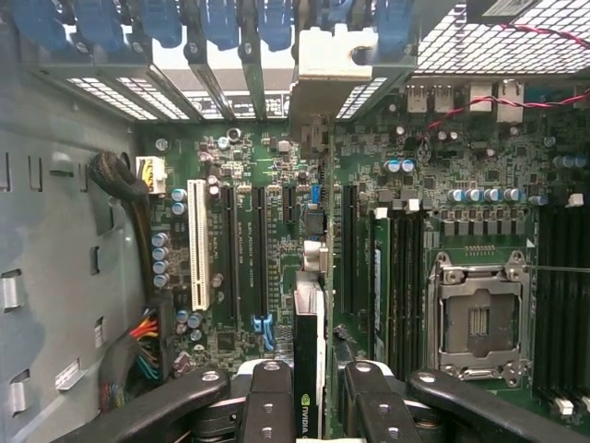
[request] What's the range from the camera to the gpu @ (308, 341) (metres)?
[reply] That's 0.118 metres.
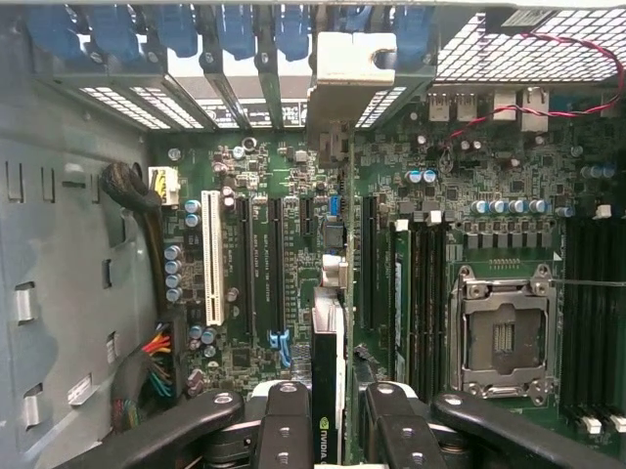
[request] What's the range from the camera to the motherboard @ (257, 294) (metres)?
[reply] That's 0.257 metres.
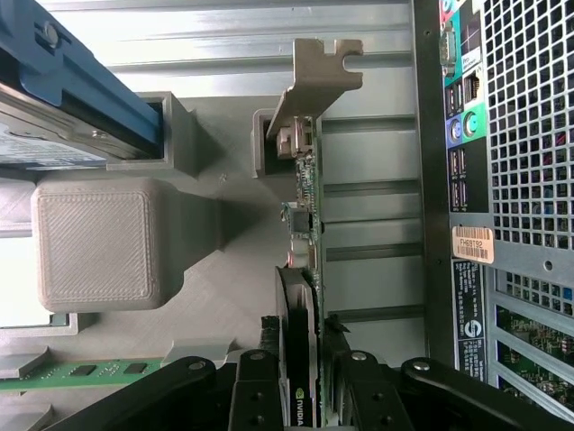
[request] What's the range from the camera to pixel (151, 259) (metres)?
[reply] That's 0.074 metres.
